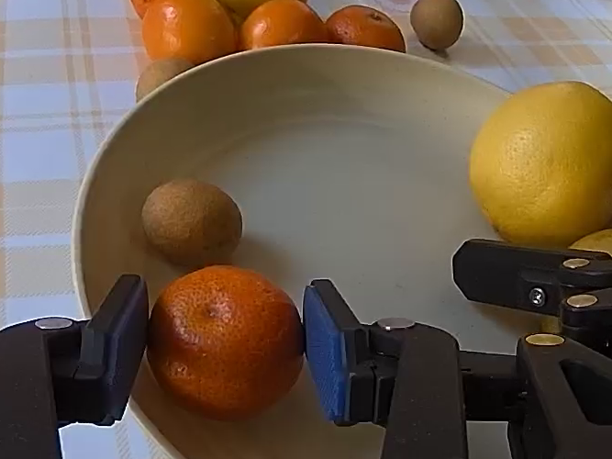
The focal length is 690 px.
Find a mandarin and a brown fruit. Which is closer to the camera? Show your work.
Mandarin: at (188, 25), depth ≈ 26.4 cm
Brown fruit: at (188, 220), depth ≈ 18.9 cm
Comparison: 18.9 < 26.4
Answer: brown fruit
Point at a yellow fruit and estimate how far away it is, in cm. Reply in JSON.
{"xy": [550, 158], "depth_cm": 19.6}
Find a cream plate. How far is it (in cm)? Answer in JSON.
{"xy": [336, 150], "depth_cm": 25.0}
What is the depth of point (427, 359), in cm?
9.0
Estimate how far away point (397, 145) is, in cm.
25.7
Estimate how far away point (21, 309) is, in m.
0.189
